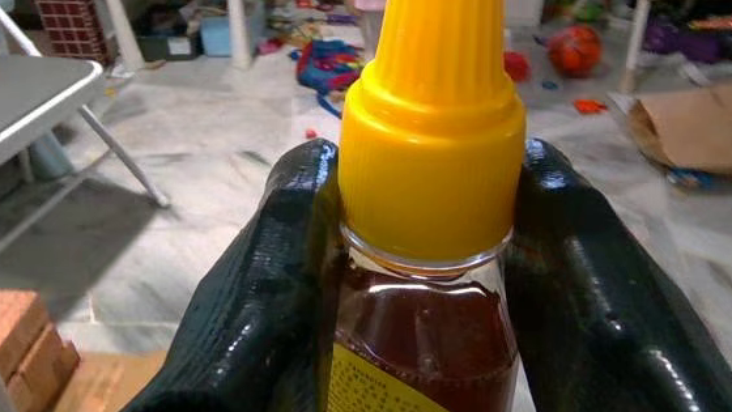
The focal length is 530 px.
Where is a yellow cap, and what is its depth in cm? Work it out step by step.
Position in the image: (434, 120)
Edge pixels: (364, 70), (515, 93)
Size in pixels = √((515 − 364)² + (93 − 70)²) = 153 px
Actual size ≈ 2.0 cm
Depth = focal length × actual size ÷ size in pixels = 530 × 2.0 ÷ 153 = 6.9 cm
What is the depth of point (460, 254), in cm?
7.3
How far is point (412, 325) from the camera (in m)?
0.076
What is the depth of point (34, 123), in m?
0.894
